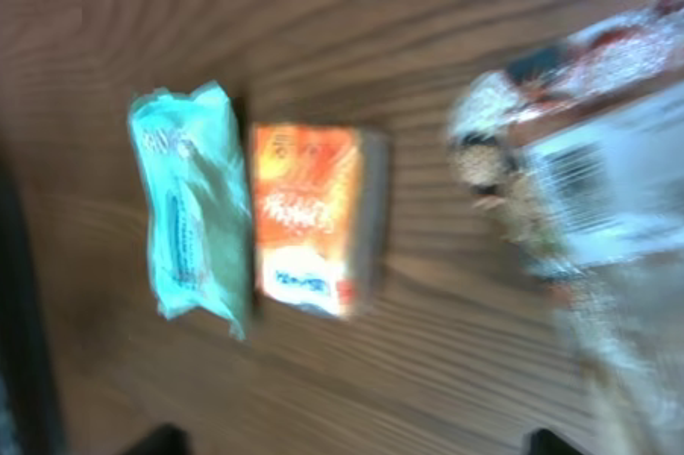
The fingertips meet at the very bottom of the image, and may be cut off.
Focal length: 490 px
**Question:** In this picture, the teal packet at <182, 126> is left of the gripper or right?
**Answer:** left

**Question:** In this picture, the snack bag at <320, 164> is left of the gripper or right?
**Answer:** left

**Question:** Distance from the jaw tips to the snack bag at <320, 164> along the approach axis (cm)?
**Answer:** around 11.4 centimeters

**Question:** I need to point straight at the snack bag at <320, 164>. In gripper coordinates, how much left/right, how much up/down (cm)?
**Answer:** left by 1.9 centimeters and up by 3.0 centimeters

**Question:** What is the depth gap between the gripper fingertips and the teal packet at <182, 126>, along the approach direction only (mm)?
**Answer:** around 169 millimeters

